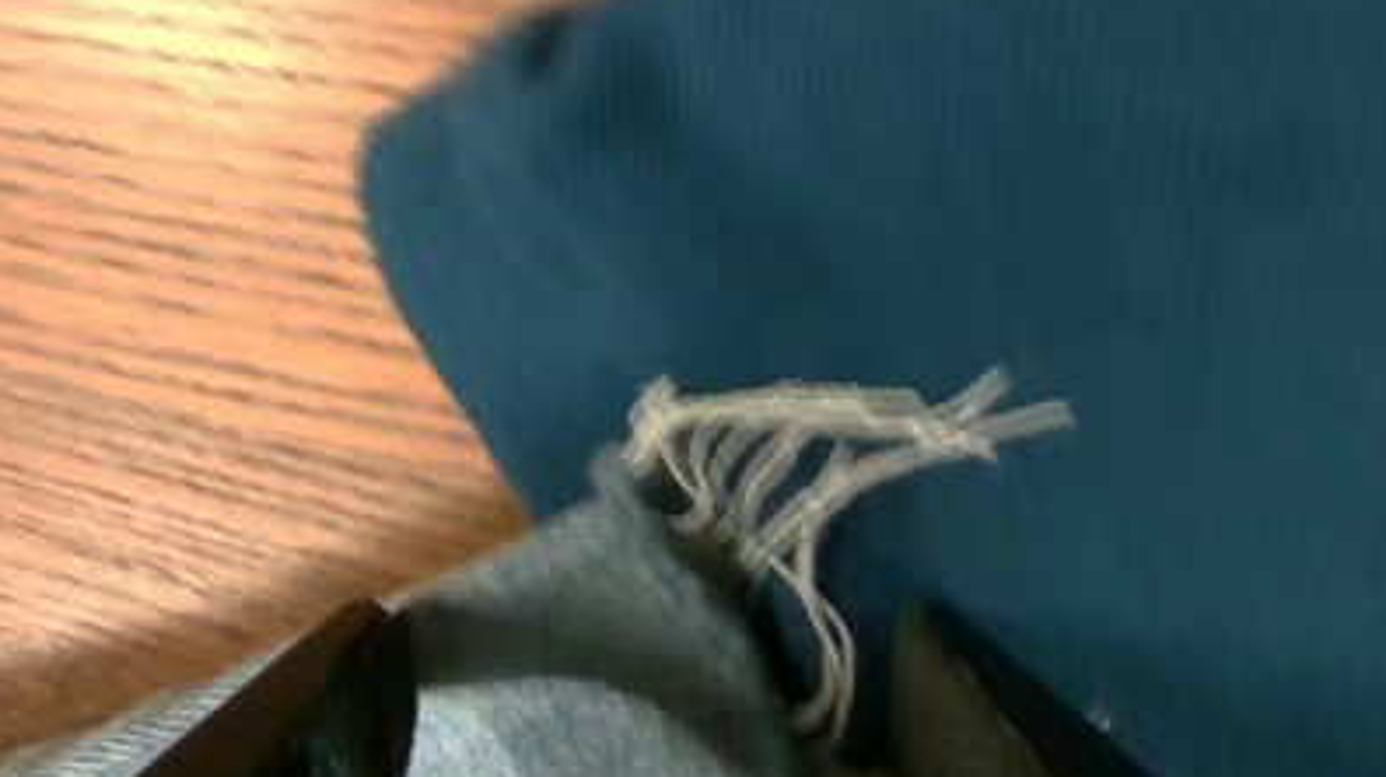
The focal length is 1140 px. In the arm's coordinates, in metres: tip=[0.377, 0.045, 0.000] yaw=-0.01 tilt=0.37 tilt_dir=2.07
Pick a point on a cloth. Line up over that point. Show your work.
Cloth: at (1216, 103)
Going straight down, the gripper lands at: (660, 634)
Gap right in the image ≈ 0.043 m
Gap up in the image ≈ 0.046 m
Image right, in the arm's axes = (cos(yaw), sin(yaw)) = (cos(-0.01), sin(-0.01)) = (1.000, -0.010)
Image up, in the arm's axes = (-sin(yaw), cos(yaw)) = (0.010, 1.000)
Move = gap right * image right + gap up * image up = 0.043 * (1.000, -0.010) + 0.046 * (0.010, 1.000) = (0.043, 0.046) m
Goal = tip + move = (0.377, 0.045) + (0.043, 0.046) = (0.420, 0.091) m
Distance to move = sqrt(0.043^2 + 0.046^2) = 0.063 m
Lined up already (within 0.02 m)? 0.063 >= 0.02, so no
